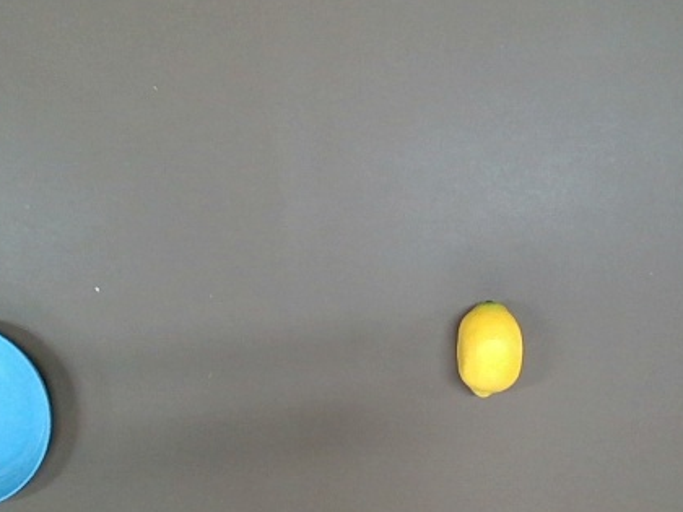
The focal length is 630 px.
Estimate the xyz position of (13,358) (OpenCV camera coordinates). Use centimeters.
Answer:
(-33.1, 10.5, 65.9)

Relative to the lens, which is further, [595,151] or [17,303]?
[17,303]

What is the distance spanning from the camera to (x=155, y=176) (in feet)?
2.15

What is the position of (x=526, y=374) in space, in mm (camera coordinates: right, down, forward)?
(187, 120, 617)

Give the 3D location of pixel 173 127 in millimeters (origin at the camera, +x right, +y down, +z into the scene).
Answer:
(-165, -126, 652)

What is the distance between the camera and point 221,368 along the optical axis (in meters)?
0.65

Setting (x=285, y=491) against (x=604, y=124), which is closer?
(x=604, y=124)

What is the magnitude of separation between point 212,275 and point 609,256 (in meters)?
0.40

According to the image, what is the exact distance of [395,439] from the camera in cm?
63.4

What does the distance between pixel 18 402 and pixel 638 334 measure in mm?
639

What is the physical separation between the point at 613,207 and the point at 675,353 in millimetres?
161

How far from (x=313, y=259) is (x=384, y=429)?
0.19 metres

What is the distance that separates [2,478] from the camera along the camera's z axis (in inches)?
26.26

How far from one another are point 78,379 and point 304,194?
0.31m

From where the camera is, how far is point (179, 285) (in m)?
0.66

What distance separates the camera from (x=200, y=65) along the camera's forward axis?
2.122 feet

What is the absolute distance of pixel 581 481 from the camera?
2.010 ft

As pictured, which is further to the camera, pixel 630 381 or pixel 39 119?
pixel 39 119

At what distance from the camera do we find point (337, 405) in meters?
0.64

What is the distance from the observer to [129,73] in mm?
656

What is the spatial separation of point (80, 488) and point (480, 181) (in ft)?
1.73
